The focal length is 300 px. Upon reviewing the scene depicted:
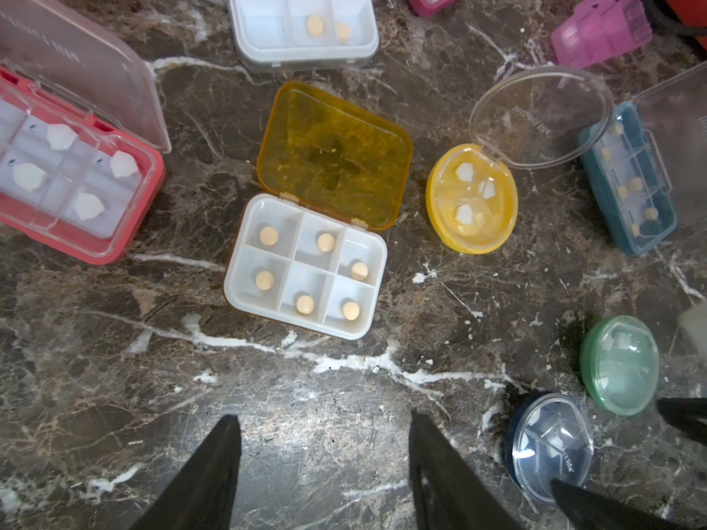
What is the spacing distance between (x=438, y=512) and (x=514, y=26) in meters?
0.33

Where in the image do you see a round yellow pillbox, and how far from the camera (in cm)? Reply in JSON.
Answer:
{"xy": [471, 197], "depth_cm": 23.7}

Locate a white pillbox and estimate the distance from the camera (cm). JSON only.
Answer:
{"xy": [305, 266], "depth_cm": 18.6}

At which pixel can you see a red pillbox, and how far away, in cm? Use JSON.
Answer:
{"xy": [31, 156], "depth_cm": 13.9}

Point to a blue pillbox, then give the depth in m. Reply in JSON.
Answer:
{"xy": [627, 179], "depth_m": 0.292}

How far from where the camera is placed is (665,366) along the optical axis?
1.030ft

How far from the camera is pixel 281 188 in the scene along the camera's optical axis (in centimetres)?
19.2

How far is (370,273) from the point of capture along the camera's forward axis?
20.1cm

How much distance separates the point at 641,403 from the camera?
271 mm

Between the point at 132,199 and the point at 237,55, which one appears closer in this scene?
the point at 132,199

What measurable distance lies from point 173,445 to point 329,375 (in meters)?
0.10

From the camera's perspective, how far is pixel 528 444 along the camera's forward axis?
9.12 inches

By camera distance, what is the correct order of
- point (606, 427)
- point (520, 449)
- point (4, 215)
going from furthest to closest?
point (606, 427) → point (520, 449) → point (4, 215)

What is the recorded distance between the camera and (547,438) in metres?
0.24

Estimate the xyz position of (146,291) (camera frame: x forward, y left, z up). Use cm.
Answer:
(16.1, 12.1, -1.4)

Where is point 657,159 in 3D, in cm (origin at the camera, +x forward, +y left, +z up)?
(29.1, -26.4, 8.7)

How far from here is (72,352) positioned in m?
0.15

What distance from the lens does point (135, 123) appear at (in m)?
0.14

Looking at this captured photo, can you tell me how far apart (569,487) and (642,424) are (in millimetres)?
187

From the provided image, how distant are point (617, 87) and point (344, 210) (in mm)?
298

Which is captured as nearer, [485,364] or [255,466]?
[255,466]
